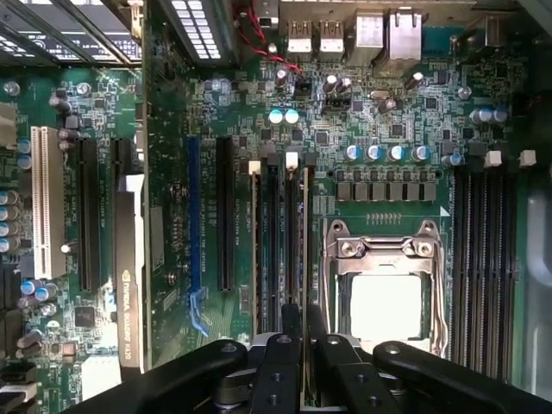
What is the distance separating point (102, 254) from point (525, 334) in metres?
0.266

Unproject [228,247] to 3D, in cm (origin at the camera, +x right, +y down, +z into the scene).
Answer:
(-2.8, 2.2, 20.3)

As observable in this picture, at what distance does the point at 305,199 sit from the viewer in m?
0.198

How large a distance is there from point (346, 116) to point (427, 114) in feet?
0.163

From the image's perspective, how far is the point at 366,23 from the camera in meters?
0.174

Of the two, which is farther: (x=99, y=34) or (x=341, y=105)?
(x=341, y=105)

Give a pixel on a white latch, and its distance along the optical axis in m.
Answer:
(291, 159), 0.185 m

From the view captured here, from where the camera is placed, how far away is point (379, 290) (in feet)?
0.661

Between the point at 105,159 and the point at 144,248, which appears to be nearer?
the point at 144,248

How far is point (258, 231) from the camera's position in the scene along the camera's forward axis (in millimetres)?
197

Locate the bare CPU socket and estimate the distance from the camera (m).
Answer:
(386,297), 0.202 m

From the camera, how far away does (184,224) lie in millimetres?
181

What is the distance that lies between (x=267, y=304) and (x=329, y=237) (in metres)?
0.055

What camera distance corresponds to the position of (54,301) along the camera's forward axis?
20.4cm

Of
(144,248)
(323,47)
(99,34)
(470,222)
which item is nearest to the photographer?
(144,248)

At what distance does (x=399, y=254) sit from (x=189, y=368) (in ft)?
0.494

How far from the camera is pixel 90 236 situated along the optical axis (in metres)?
0.195

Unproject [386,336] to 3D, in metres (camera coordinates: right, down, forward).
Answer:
(0.067, 0.076, 0.203)

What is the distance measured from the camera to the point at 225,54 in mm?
183
